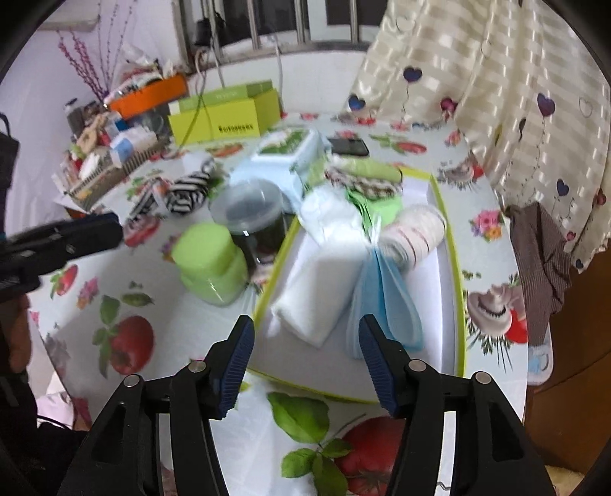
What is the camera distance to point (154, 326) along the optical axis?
193 millimetres

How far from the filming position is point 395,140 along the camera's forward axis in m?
0.437

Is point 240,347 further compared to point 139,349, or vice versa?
point 139,349

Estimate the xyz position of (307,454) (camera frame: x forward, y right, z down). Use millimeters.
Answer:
(121, 2, 135)

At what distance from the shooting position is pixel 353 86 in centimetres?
46.4

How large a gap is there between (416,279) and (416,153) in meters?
0.314

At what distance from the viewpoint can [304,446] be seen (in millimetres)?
125

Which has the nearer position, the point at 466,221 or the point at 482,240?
the point at 482,240

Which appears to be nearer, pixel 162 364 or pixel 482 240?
pixel 162 364

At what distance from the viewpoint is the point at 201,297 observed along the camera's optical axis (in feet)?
0.629

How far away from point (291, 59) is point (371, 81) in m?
0.224

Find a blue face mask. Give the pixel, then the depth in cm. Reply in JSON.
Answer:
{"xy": [386, 301], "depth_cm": 15.9}

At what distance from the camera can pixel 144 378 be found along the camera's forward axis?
0.158 metres

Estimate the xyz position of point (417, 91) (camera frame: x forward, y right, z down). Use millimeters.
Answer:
(391, 258, -386)

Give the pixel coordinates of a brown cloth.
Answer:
(539, 259)

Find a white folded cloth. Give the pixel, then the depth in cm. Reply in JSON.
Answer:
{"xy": [325, 282], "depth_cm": 18.2}

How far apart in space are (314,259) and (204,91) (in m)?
0.772

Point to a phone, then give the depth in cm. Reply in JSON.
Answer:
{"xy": [348, 147], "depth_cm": 39.0}

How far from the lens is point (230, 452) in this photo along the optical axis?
4.79 inches

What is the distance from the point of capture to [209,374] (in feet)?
0.236

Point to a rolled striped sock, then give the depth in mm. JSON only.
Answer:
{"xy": [416, 232], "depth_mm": 185}

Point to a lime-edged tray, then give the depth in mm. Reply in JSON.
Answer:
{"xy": [454, 267], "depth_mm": 178}

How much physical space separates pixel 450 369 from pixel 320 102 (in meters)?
0.652
